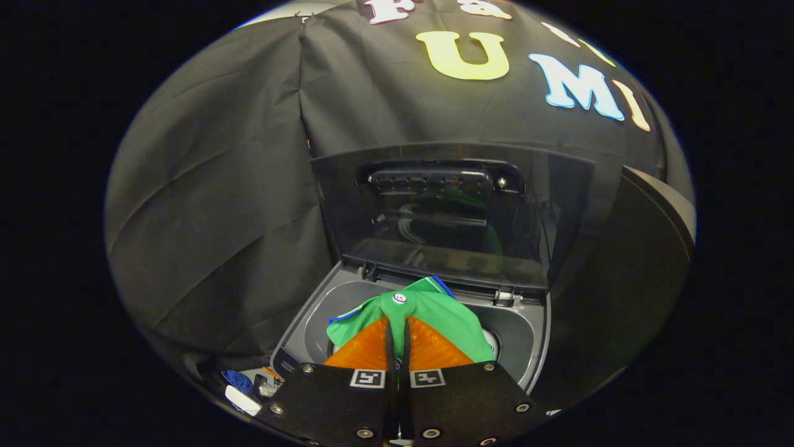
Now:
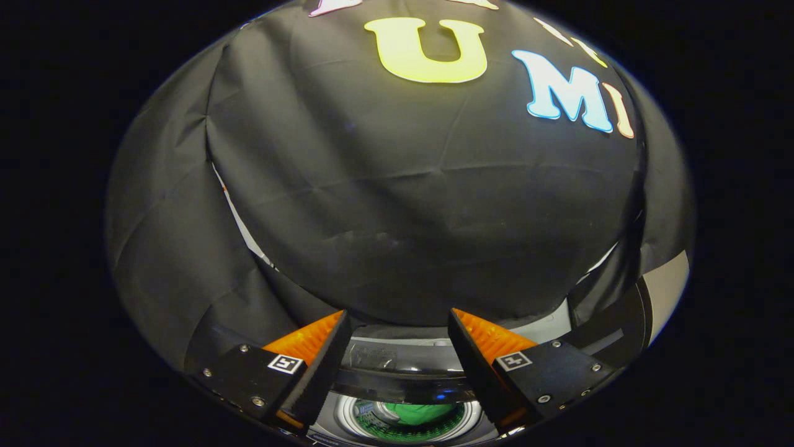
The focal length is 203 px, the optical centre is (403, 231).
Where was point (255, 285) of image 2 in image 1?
[313, 221]
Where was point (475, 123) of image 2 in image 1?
[504, 108]
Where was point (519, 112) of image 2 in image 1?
[539, 101]
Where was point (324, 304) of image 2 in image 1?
hidden
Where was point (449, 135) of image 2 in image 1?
[484, 116]
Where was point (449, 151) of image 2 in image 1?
[485, 128]
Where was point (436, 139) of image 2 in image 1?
[475, 119]
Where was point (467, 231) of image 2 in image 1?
hidden
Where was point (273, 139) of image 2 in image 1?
[354, 111]
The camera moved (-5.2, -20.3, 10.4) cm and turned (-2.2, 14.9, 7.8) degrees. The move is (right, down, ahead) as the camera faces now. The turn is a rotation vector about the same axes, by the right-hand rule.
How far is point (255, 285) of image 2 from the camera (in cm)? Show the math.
Match in image 1: (313, 221)
Lens distortion: too large to triangulate
Depth ≈ 49.3 cm
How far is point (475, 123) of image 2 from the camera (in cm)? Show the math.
Match in image 1: (504, 108)
Lens distortion: too large to triangulate
Depth ≈ 43.2 cm
